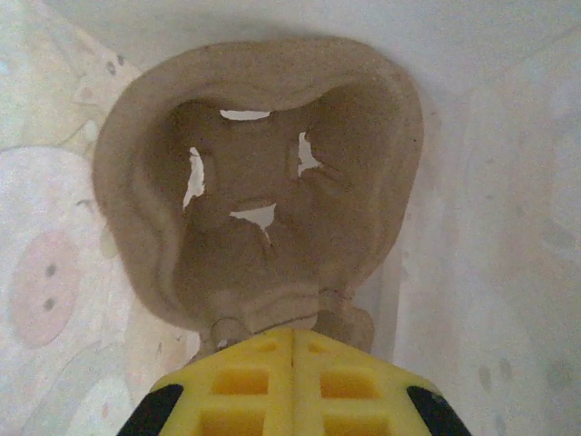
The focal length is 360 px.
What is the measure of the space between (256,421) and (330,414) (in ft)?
0.041

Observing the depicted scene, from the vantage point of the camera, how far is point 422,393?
0.202 feet

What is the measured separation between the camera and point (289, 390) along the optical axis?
63 mm

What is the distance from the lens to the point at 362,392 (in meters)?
0.071

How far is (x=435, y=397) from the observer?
61 millimetres

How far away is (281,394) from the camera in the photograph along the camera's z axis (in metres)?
0.061

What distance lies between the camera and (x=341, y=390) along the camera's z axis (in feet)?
0.237

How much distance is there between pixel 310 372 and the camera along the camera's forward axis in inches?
2.70

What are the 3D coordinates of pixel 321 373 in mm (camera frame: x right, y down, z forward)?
(6, 30, 69)

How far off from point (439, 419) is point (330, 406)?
0.017 metres

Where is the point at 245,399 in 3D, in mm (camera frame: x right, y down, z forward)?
(-7, 31, 60)

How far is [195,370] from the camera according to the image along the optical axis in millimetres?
69

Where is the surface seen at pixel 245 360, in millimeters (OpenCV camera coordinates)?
(-9, 29, 73)

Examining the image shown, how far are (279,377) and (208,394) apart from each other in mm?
13

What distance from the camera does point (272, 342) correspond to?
8.2 centimetres
